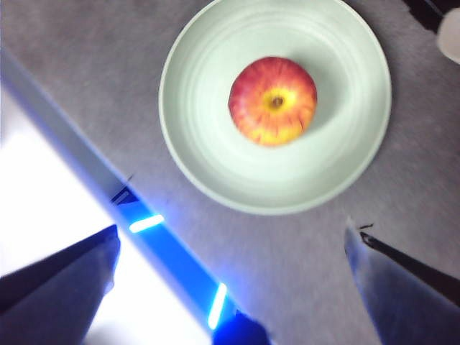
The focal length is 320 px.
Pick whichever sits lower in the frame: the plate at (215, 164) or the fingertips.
the fingertips
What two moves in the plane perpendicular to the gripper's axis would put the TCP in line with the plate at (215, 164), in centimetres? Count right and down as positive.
(-1.9, 3.5)
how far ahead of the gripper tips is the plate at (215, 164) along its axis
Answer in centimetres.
17.9
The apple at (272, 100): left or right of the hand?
right
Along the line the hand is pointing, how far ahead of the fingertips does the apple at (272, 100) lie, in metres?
0.128
